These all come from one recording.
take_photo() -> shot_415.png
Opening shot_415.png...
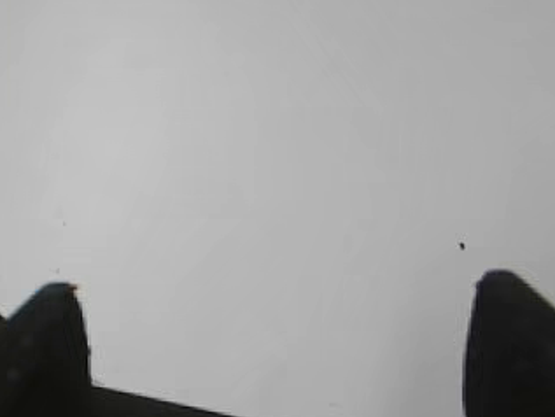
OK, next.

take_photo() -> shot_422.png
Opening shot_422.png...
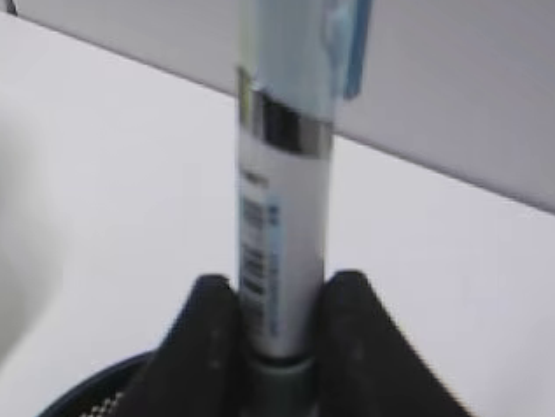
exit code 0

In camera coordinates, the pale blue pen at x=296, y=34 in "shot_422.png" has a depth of 3.4 in.
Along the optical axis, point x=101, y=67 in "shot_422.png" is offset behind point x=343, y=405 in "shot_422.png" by 10.3 in.
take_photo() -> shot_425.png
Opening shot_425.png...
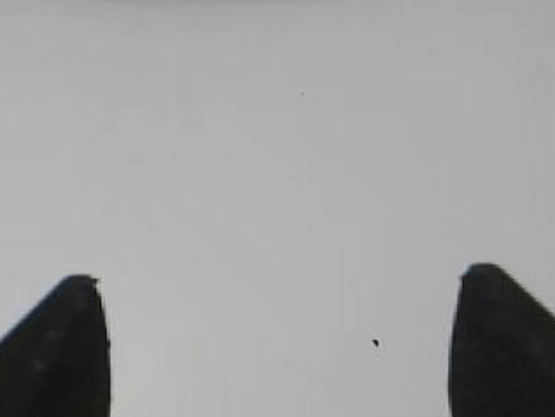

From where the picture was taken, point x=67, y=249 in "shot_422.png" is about 11.8 in away.
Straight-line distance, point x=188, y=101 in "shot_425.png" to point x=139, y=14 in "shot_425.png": 2.9 in.
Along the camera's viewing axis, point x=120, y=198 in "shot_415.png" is 14.7 in out.
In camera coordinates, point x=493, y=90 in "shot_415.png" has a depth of 15.0 in.
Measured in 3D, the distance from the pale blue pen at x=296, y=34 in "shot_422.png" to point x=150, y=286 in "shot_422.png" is 8.4 in.
